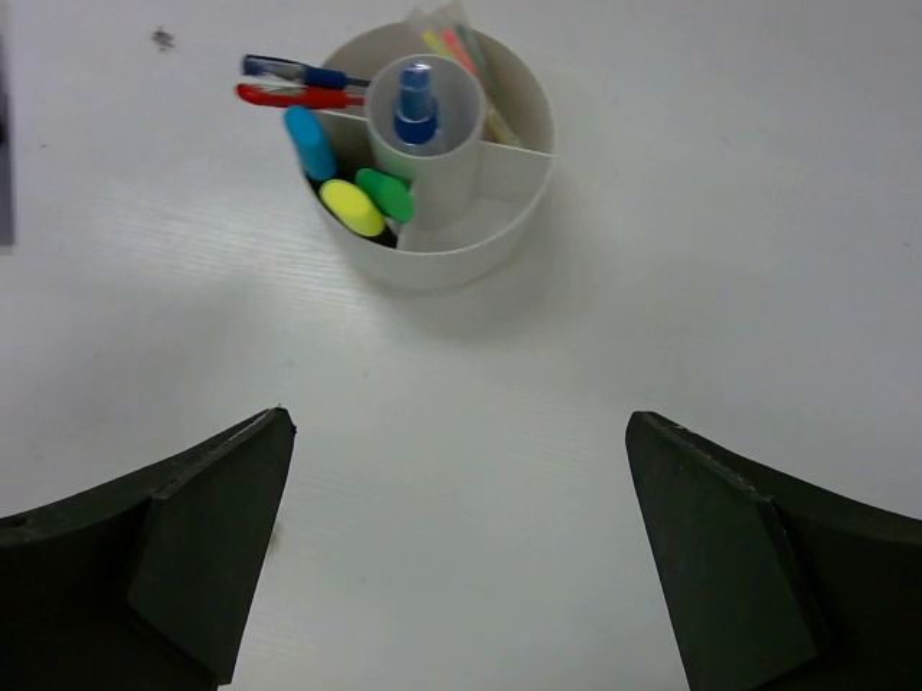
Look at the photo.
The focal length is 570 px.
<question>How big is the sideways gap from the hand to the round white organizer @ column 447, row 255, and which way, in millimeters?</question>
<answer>Left by 6 millimeters</answer>
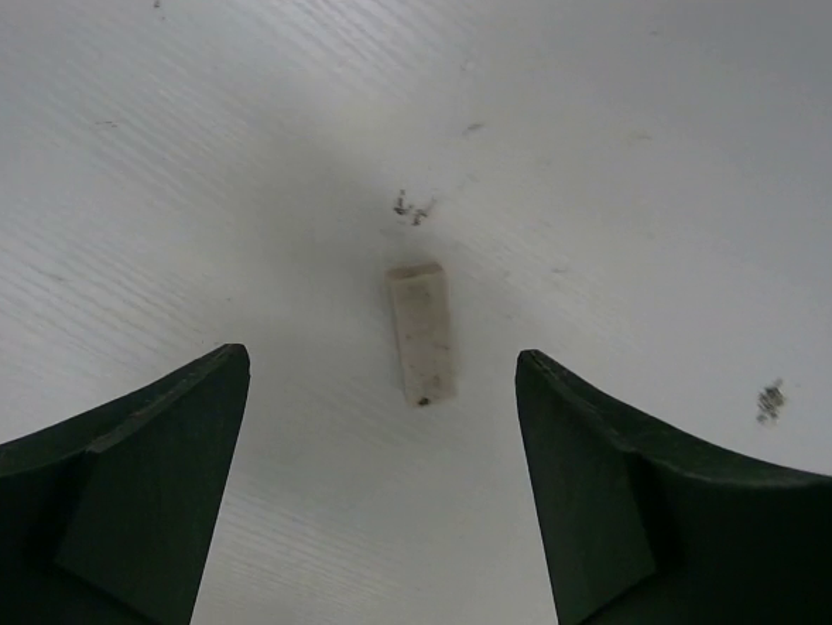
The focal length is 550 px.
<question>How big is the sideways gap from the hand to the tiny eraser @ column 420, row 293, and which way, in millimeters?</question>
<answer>Right by 13 millimeters</answer>
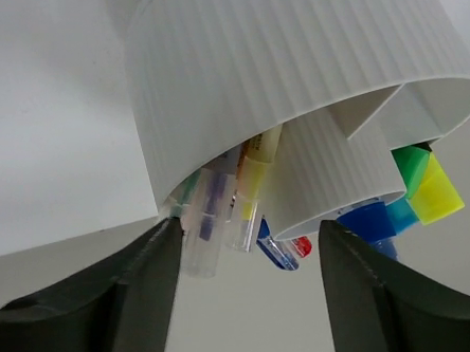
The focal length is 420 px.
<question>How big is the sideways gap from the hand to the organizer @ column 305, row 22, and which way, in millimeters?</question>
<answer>Right by 18 millimeters</answer>
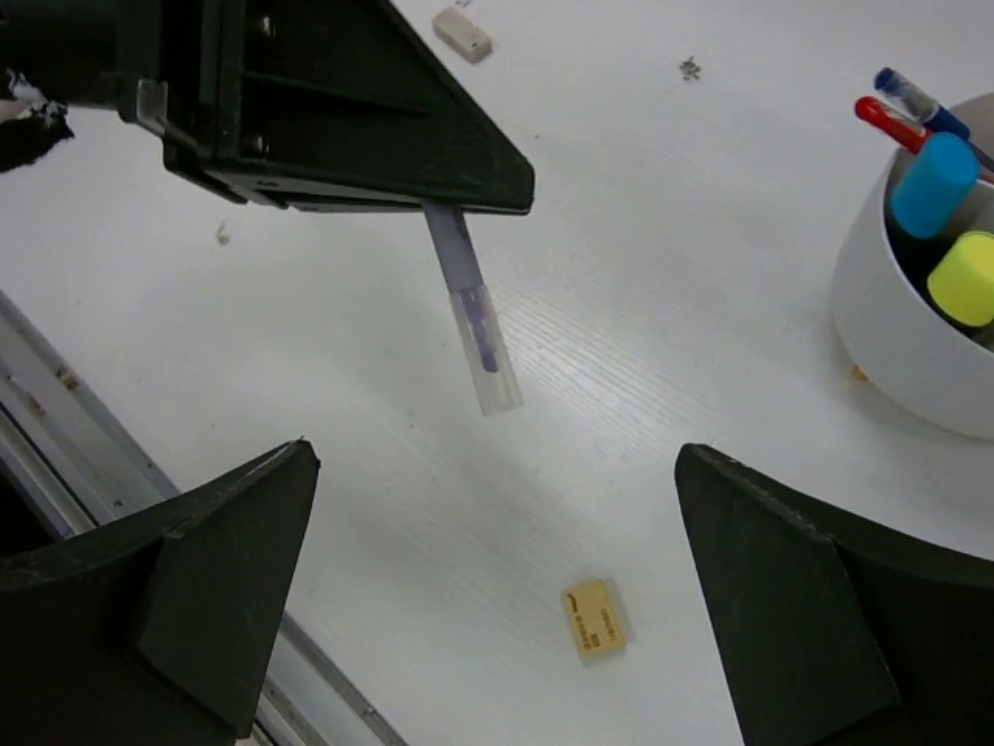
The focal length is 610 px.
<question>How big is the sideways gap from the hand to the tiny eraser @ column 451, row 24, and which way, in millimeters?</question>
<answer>Left by 35 millimeters</answer>
